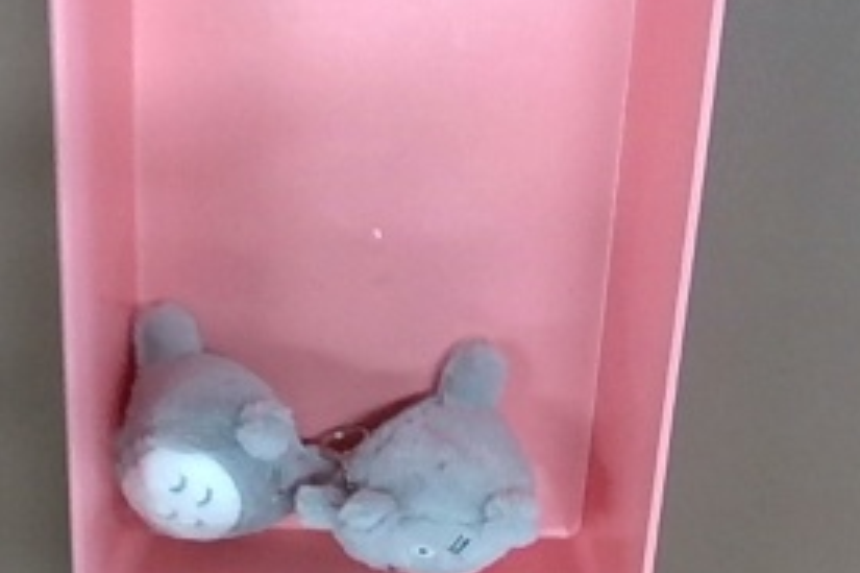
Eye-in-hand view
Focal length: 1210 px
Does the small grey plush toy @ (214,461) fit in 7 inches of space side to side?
Yes.
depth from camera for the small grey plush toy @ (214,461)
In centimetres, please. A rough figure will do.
52
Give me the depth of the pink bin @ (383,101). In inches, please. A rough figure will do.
21
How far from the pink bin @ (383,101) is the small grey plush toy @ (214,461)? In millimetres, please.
175
